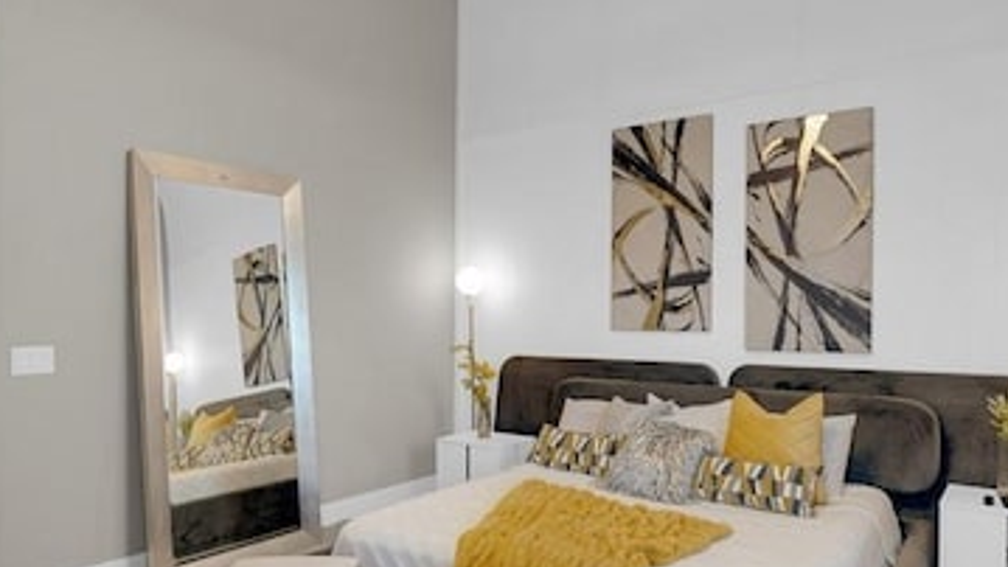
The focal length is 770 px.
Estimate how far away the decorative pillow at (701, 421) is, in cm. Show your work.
Endpoints: (672, 420), (729, 420)
Physical size ≈ 28.0 cm
Apparent size = 729 - 672 = 57 px
Distance from the camera = focal length × physical size / apparent size = 770 × 28.0 / 57 = 378.2 cm
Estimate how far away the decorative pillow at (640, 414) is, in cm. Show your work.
Endpoints: (607, 410), (677, 410)
Physical size ≈ 36.6 cm
Apparent size = 677 - 607 = 70 px
Distance from the camera = focal length × physical size / apparent size = 770 × 36.6 / 70 = 402.6 cm
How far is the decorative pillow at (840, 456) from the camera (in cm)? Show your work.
Endpoints: (842, 414), (828, 500)
Physical size ≈ 40.0 cm
Apparent size = √((842 - 828)² + (500 - 414)²) = 87 px
Distance from the camera = focal length × physical size / apparent size = 770 × 40.0 / 87 = 354.0 cm
